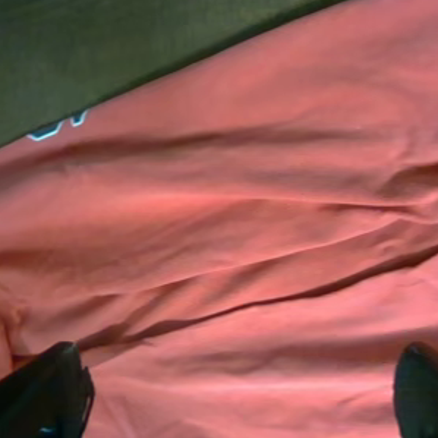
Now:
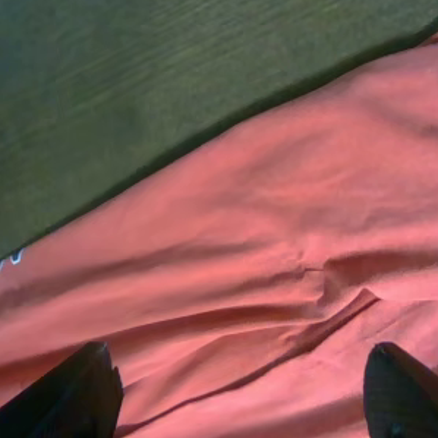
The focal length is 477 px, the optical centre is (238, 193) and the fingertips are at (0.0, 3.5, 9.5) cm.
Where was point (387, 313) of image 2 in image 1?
out of view
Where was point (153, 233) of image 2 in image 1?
[249, 104]
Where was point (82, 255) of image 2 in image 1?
[159, 122]
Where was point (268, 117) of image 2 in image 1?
out of view
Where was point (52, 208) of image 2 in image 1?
[132, 68]
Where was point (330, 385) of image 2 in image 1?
[424, 309]
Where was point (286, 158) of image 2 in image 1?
[435, 35]
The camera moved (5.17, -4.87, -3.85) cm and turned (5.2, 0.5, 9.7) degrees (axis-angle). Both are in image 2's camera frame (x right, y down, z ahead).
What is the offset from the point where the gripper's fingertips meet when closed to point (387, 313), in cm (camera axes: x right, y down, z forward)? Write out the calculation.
In image 1: out of view, so can't triangulate
Estimated depth ~ 26.6 cm
Right of the camera = (x - centre x) * depth / focal length = (387 - 238) * 26.6 / 477 = 8.3 cm
Down from the camera = (y - centre y) * depth / focal length = (313 - 193) * 26.6 / 477 = 6.7 cm
From the fingertips = (right, down, depth) - fingertips = (8.3, 6.7, 26.6) - (0.0, 3.5, 9.5) = (8.3, 3.2, 17.1) cm
Between the fingers? no
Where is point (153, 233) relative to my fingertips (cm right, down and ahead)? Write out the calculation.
In image 1: (249, 104)
Lens distortion: small
With the camera's turn undone = (249, 104) rotated by (-5.2, -0.5, -9.7) degrees = (233, 148)
Disparity in y = 148 - 233 = -85 px
Pixels from centre = 148 - 193 = -45 px
Depth = (focal length * move down - pixels from centre * move ahead) / disparity = (477 * (-4.87) - (-45) * (-3.85)) / (-85) = (-2322.99 - 173.25) / (-85) = -2496.24 / (-85) = 29.4 cm
Right of the camera = (x - centre x) * depth / focal length = (153 - 238) * 29.4 / 477 = -5.2 cm
Down from the camera = (y - centre y) * depth / focal length = (233 - 193) * 29.4 / 477 = 2.5 cm
From the fingertips = (right, down, depth) - fingertips = (-5.2, 2.5, 29.4) - (0.0, 3.5, 9.5) = (-5.2, -1.0, 19.9) cm
Between the fingers? no
